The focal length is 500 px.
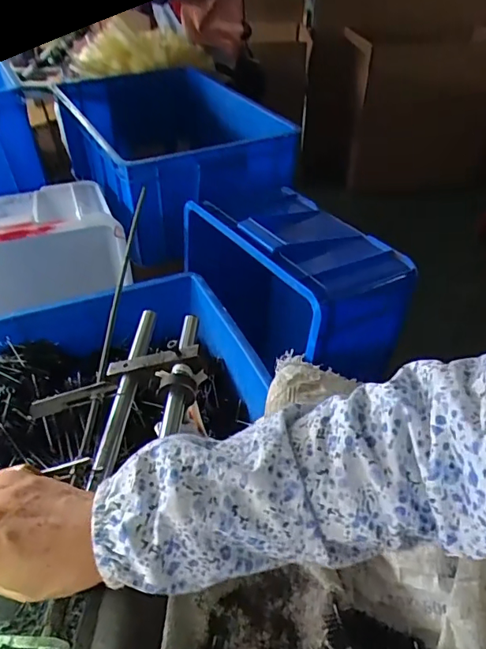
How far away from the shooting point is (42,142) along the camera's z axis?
1.63 m

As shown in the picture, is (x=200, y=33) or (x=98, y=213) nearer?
(x=98, y=213)

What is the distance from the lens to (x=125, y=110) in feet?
4.37

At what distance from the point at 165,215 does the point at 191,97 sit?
0.42 m

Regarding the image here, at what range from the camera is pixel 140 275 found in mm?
993

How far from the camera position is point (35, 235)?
0.88 meters

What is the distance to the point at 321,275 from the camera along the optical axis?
78.8 cm

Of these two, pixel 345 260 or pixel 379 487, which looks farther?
pixel 345 260

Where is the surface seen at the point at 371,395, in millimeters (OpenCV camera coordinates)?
(78, 43, 304)

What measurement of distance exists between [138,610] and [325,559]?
110mm

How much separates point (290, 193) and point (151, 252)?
31.3 centimetres

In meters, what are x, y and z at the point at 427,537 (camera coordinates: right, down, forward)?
(0.103, 0.119, 0.281)

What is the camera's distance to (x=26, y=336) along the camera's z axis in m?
0.85

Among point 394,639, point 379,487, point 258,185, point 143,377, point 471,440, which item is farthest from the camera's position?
point 258,185

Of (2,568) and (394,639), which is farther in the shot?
(394,639)

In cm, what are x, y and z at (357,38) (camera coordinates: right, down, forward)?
(37.6, -93.6, 164.7)

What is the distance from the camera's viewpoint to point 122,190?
0.97 m

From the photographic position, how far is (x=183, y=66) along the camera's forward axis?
127.6 cm

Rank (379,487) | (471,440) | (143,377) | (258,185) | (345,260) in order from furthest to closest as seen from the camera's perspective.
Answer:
1. (258,185)
2. (345,260)
3. (143,377)
4. (379,487)
5. (471,440)

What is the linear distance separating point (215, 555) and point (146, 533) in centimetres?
4.1

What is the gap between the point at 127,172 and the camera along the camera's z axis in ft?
3.05

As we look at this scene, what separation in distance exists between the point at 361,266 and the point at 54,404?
578 millimetres

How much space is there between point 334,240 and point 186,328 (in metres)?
0.47
